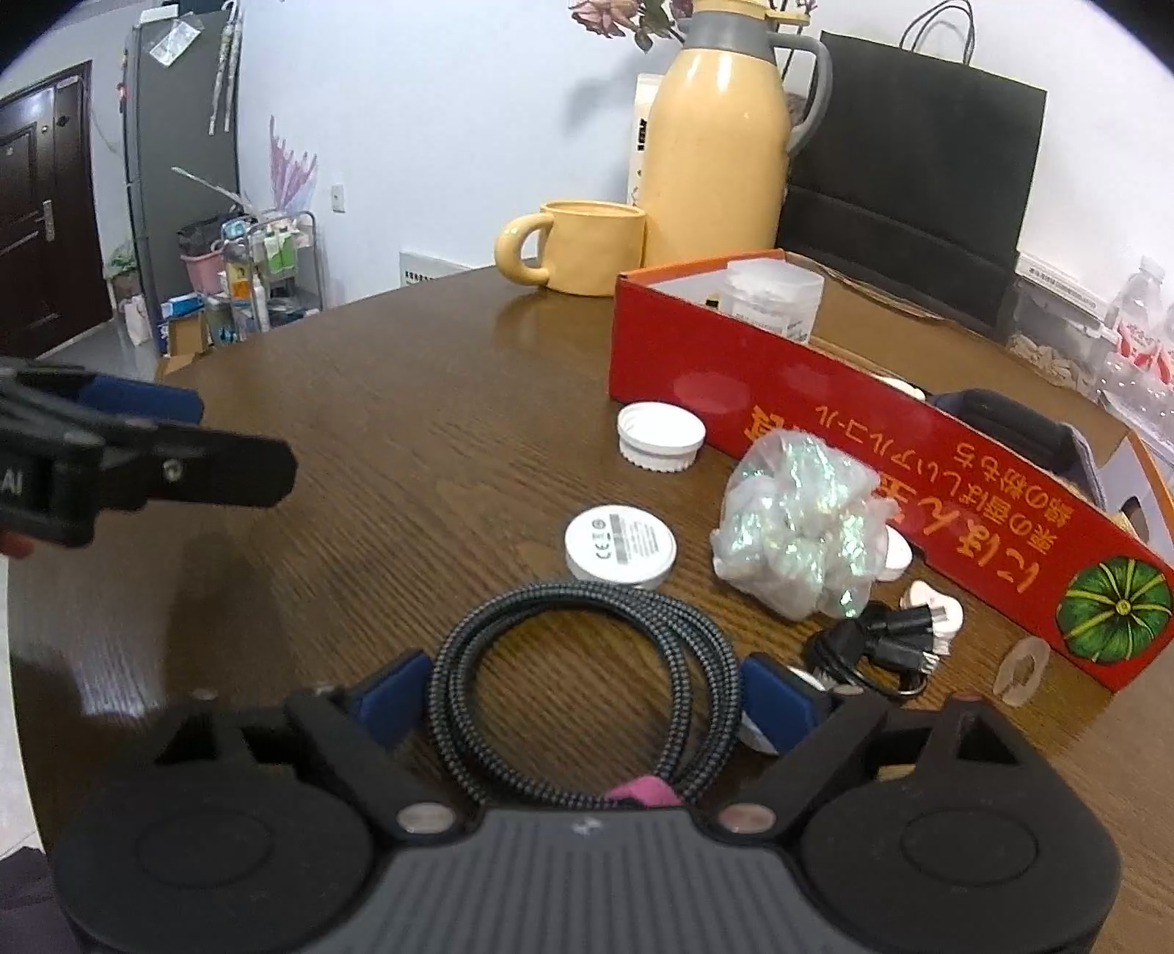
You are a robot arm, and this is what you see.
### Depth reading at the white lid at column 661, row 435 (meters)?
Approximately 0.243 m.

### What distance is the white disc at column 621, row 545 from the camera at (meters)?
The depth is 0.195 m.

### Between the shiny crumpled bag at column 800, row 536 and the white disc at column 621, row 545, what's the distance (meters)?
About 0.064 m, straight-line.

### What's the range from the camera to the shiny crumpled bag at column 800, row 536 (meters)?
Somewhere near 0.160 m.

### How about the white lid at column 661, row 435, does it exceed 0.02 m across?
Yes.

